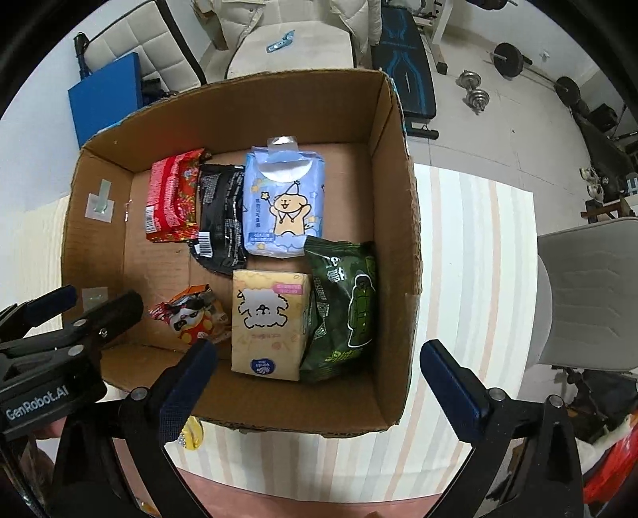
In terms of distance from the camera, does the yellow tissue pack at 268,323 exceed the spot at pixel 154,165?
no

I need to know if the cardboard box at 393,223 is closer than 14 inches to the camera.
yes

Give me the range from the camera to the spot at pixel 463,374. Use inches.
2.9 inches

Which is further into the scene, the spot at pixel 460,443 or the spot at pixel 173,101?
the spot at pixel 460,443

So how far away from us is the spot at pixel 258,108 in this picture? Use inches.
6.7 inches

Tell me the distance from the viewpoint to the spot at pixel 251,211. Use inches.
7.4 inches

